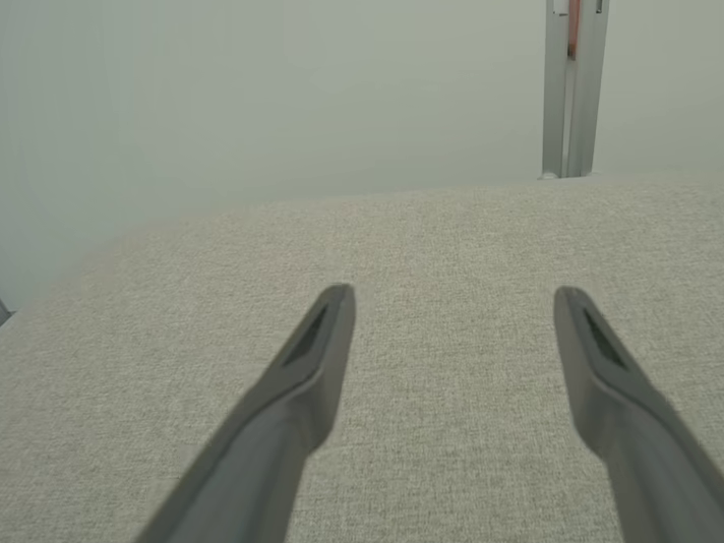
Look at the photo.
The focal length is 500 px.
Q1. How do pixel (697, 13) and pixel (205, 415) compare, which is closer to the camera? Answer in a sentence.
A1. Between pixel (697, 13) and pixel (205, 415), the one more in the foreground is pixel (205, 415).

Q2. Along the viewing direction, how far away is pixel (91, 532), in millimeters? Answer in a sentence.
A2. The estimated depth of pixel (91, 532) from the camera is 221 mm.

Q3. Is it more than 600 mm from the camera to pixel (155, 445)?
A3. no

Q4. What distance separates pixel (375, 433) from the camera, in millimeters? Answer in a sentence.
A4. From the lens, pixel (375, 433) is about 229 mm away.

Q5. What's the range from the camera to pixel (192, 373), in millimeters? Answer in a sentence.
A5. Pixel (192, 373) has a depth from the camera of 290 mm.

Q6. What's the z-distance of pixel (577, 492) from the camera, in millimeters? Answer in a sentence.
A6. The image puts pixel (577, 492) at a depth of 186 mm.

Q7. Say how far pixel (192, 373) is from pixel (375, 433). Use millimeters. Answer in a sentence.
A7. The straight-line distance between pixel (192, 373) and pixel (375, 433) is 117 mm.

